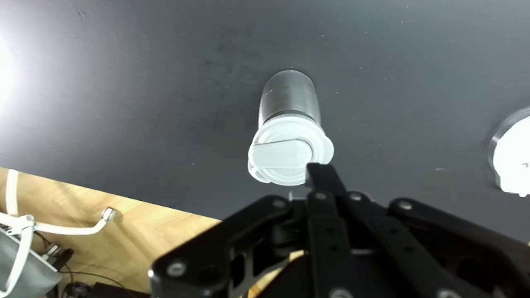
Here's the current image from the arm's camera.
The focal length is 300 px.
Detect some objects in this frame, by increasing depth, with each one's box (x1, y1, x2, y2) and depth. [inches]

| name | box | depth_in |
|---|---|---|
| white round lid container | [248, 114, 334, 186] | 13.3 |
| white round lid container | [491, 117, 530, 197] | 22.1 |
| white office chair | [0, 170, 116, 298] | 46.3 |

